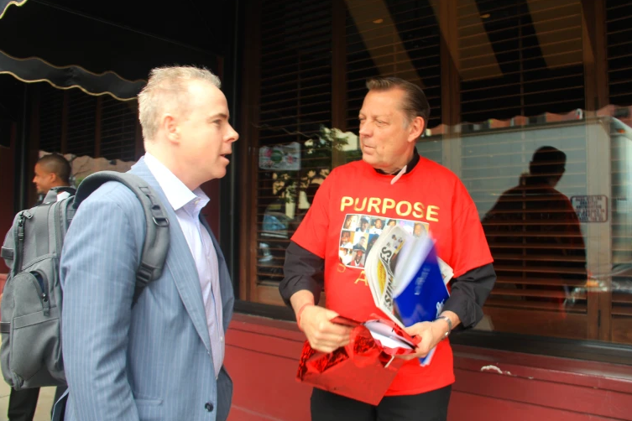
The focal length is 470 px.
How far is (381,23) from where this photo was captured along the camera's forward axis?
3601 millimetres

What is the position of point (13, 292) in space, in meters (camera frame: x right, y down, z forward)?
(-1.01, 0.27, 1.58)

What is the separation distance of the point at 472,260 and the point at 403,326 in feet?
1.45

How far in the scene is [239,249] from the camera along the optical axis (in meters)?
4.10

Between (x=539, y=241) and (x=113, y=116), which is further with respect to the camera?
(x=113, y=116)

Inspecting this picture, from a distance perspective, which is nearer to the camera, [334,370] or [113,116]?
[334,370]

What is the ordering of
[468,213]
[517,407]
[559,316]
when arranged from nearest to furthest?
1. [468,213]
2. [517,407]
3. [559,316]

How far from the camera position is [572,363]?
2387mm

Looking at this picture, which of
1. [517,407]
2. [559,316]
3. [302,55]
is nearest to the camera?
[517,407]

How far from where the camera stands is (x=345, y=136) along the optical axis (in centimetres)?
377

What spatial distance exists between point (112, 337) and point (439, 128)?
279 centimetres

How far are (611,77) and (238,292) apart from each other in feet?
10.2

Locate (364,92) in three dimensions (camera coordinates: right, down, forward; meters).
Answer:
(0.38, -0.92, 3.71)

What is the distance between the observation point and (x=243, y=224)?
410 centimetres

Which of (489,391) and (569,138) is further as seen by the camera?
(569,138)

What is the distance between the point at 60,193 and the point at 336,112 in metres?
2.19

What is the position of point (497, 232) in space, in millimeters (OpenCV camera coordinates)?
(1227, 150, 3192)

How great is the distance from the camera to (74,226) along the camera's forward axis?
46.1 inches

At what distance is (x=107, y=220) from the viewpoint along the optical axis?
1.14 metres

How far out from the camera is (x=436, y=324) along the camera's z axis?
1478mm

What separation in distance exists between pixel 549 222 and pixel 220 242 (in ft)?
8.21

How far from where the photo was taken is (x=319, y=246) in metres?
1.84

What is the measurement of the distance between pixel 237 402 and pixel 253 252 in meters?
1.24
